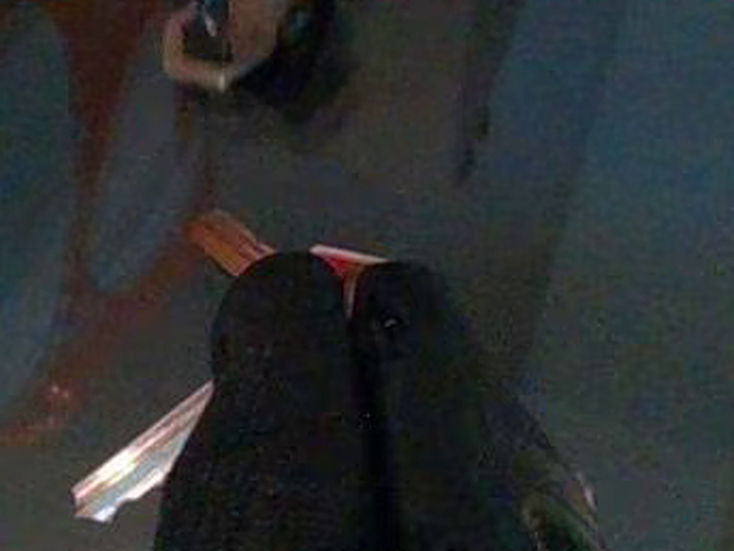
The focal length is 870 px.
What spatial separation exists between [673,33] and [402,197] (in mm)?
59

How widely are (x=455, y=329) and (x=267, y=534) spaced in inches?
1.09

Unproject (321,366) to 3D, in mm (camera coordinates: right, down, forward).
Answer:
(-4, 8, 74)

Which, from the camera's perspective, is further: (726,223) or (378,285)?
(726,223)

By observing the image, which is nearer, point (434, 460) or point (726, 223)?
point (434, 460)

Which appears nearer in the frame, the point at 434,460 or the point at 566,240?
the point at 434,460

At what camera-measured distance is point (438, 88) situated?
16.5cm

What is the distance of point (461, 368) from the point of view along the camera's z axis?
0.07 m

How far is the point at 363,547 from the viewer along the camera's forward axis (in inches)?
2.42

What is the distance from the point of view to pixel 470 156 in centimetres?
16.2

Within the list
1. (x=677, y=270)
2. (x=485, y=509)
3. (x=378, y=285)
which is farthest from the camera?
(x=677, y=270)

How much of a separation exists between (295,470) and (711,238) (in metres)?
0.11

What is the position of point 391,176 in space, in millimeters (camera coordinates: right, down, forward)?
(4, -18, 162)

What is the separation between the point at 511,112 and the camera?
6.41 inches

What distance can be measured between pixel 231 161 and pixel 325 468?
11.2 centimetres

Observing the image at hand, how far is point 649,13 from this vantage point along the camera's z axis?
0.17 metres

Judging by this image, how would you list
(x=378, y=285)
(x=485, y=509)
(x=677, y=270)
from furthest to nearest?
(x=677, y=270)
(x=378, y=285)
(x=485, y=509)

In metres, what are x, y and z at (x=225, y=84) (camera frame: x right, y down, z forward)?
(-0.027, -0.036, 0.161)

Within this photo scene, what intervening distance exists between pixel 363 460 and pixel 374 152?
103 millimetres

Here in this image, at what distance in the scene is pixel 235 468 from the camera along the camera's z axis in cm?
6.5

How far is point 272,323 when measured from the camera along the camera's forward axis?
0.08 m

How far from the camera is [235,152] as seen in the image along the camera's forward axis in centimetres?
16.8
